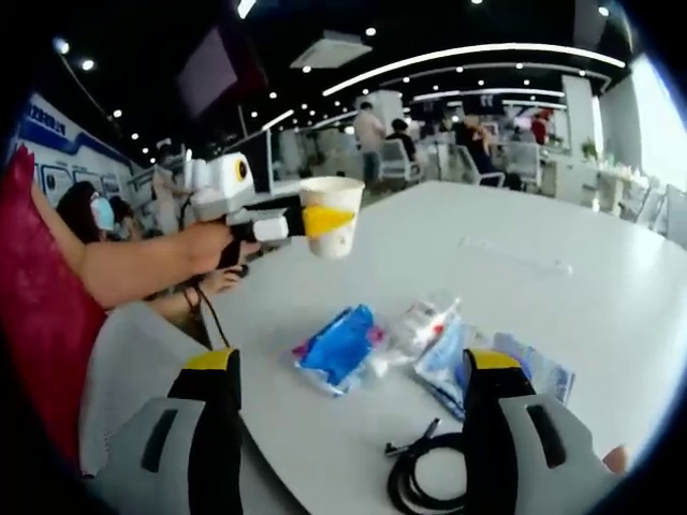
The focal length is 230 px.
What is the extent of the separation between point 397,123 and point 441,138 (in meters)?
0.923

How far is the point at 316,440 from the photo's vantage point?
19.3cm

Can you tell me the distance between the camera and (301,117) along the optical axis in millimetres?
4429

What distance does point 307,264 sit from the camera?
578 millimetres

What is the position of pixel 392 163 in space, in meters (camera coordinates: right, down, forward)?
(0.571, -1.156, 2.749)

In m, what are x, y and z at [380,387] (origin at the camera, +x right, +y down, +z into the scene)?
(0.041, 0.169, 0.249)

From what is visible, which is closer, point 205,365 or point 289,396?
point 205,365

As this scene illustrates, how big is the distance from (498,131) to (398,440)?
10.979 feet

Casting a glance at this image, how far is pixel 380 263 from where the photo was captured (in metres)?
0.515

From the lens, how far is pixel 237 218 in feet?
0.711

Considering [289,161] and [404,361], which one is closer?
[404,361]

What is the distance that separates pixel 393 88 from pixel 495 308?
5.191m

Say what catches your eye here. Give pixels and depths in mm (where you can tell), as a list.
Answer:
- paper cup (336,245): 255 mm
- table (558,268)
- black cable (424,483)
- clear plastic wrapper (421,325)

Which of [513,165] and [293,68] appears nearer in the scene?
[513,165]

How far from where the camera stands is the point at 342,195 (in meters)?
0.222

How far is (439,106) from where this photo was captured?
9.242ft

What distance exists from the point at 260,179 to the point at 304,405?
2.268ft

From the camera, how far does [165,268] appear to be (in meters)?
0.207
